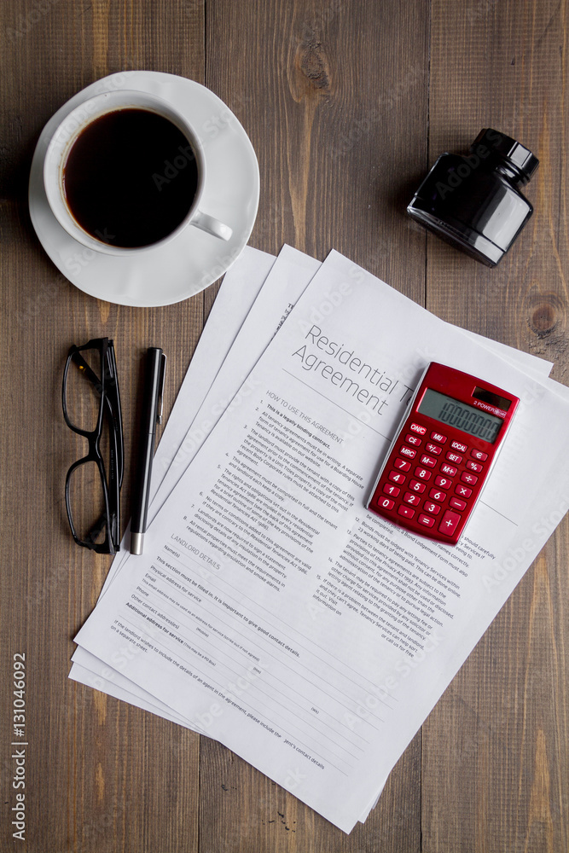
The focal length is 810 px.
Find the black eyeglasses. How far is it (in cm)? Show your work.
Pixel: (103, 445)
Edge pixels: (93, 339), (98, 553)
Span in the image = √((98 − 93)² + (553 − 339)²) = 214 px
Actual span ≈ 13.6 cm
Depth = focal length × actual span / span in the image = 810 × 13.6 / 214 = 51.5 cm
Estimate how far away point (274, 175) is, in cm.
51.1
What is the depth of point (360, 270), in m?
0.513
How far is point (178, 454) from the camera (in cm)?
51.9
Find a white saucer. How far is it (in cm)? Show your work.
Pixel: (191, 243)
Edge pixels: (99, 298), (227, 107)
Span in the image = √((227 − 99)² + (298 − 107)²) = 230 px
Actual span ≈ 13.7 cm
Depth = focal length × actual span / span in the image = 810 × 13.7 / 230 = 48.2 cm
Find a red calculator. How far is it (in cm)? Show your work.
Pixel: (442, 454)
Edge pixels: (408, 529), (476, 379)
Span in the image = √((476 − 408)² + (529 − 379)²) = 165 px
Actual span ≈ 10.3 cm
Depth = focal length × actual span / span in the image = 810 × 10.3 / 165 = 50.6 cm
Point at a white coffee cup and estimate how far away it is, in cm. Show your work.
Pixel: (72, 134)
Edge pixels: (54, 134), (231, 229)
Span in the image = √((231 − 54)² + (229 − 134)²) = 201 px
Actual span ≈ 11.2 cm
Depth = focal length × actual span / span in the image = 810 × 11.2 / 201 = 45.1 cm
